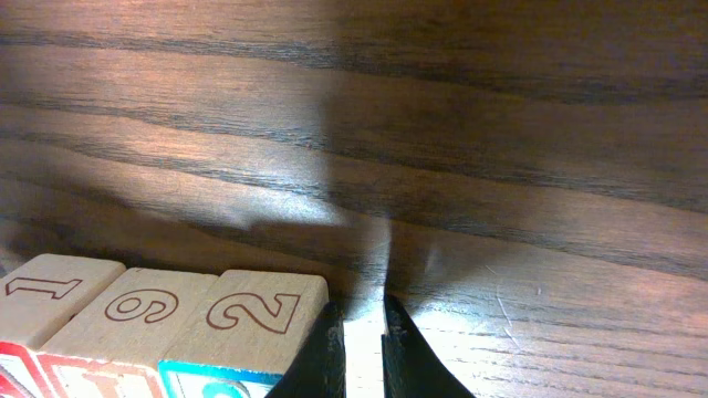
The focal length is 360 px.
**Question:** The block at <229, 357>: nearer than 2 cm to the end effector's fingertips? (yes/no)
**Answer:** no

